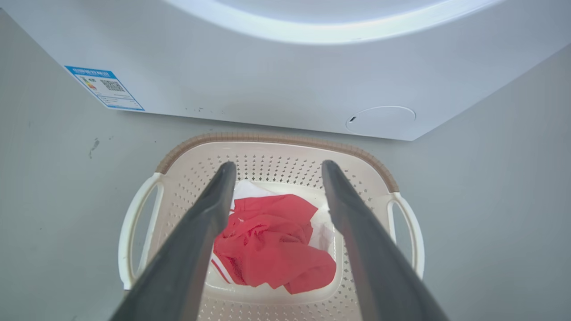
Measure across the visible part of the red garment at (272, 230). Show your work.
Real span: about 13.4 cm
Endpoints: (269, 196), (277, 287)
Span in pixels = sqrt((277 - 269)^2 + (287 - 196)^2) = 91 px
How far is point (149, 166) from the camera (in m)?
0.40
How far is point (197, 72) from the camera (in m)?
0.29
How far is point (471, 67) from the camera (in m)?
0.25
